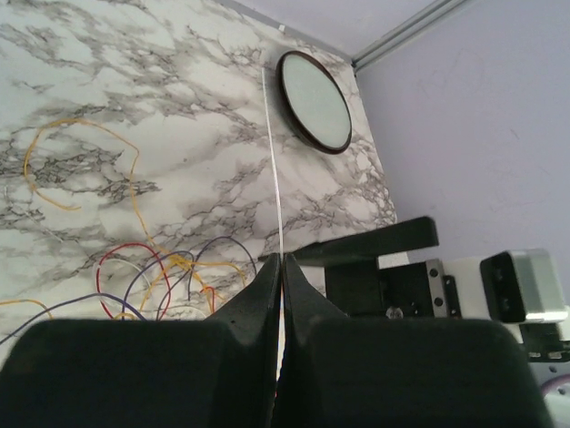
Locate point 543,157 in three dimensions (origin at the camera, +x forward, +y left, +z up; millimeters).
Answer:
(678, -498, 108)

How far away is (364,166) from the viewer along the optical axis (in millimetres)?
766

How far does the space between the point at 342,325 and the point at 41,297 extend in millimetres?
351

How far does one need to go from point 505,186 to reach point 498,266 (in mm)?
606

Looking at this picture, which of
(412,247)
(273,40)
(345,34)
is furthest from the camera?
(345,34)

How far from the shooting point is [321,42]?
0.815 meters

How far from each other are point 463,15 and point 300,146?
1.619ft

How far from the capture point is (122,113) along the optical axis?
404 mm

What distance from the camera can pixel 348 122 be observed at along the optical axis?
711 mm

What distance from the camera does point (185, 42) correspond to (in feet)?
1.645

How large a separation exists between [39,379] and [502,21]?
0.916 m

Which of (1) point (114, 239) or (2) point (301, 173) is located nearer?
(1) point (114, 239)

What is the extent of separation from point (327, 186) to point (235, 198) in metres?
0.218

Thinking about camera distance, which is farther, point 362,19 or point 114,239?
point 362,19

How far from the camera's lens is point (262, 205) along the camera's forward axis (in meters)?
0.520

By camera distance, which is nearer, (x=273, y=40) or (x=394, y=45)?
(x=273, y=40)

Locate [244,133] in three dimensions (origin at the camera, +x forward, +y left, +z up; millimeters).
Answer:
(535, 61, 121)

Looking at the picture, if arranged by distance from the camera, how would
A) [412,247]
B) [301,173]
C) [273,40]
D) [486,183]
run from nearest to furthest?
1. [412,247]
2. [301,173]
3. [273,40]
4. [486,183]

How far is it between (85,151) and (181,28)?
250mm

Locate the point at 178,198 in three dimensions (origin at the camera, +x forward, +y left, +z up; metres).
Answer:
(0.425, 0.127, 0.019)

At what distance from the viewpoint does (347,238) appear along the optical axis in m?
0.260

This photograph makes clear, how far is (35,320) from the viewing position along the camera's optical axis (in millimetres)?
298

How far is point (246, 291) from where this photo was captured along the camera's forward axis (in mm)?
100
